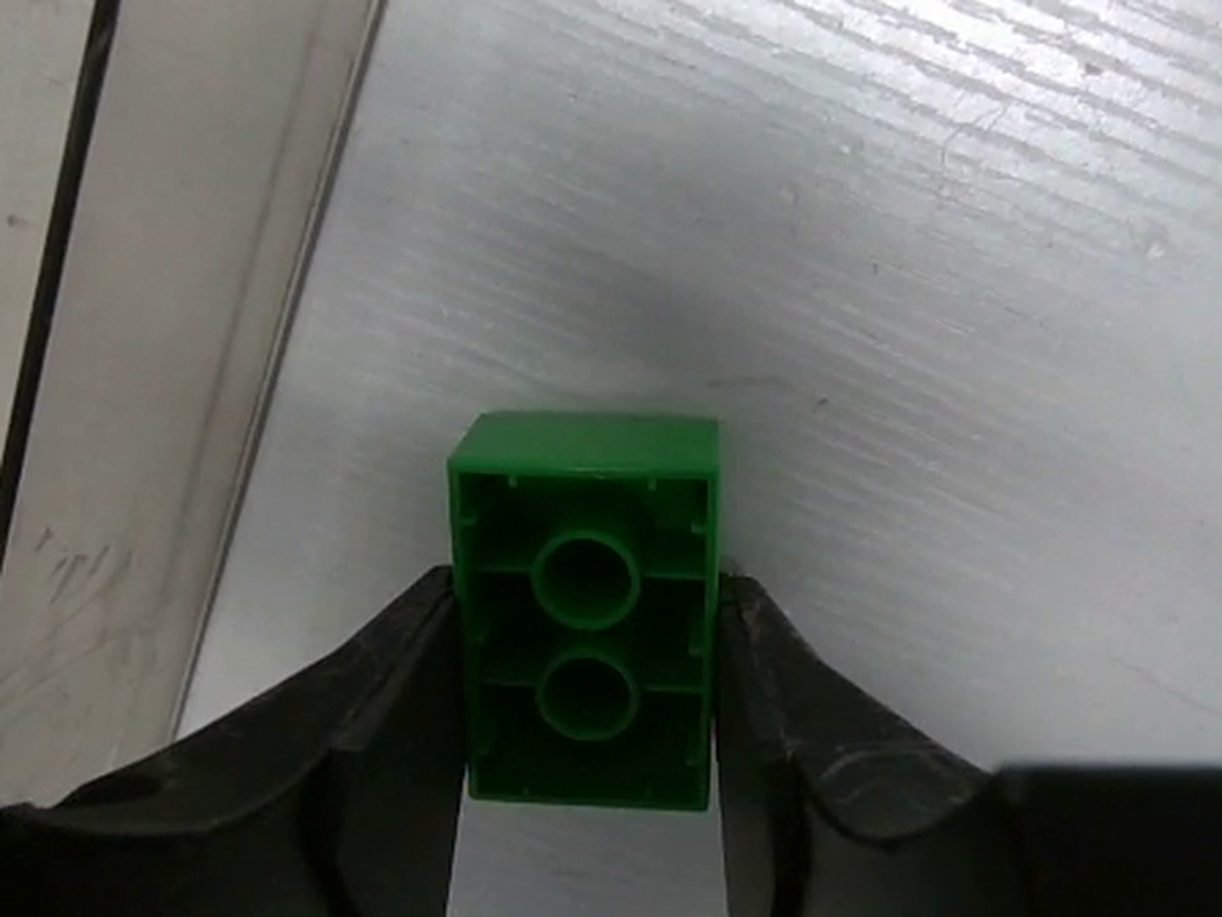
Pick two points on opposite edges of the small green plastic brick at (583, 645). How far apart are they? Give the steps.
Real span ≈ 5.0 cm
Endpoints: (583, 414), (583, 804)
Apparent span = 804 − 414 = 390 px
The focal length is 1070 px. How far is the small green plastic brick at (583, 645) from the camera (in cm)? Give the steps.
Depth = focal length × real span ÷ apparent span = 1070 × 5.0 ÷ 390 = 13.7 cm
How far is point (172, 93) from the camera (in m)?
0.14
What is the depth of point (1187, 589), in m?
0.14
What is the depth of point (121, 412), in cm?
15.2
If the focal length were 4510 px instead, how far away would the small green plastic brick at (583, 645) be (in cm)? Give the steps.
Depth = focal length × real span ÷ apparent span = 4510 × 5.0 ÷ 390 = 57.8 cm
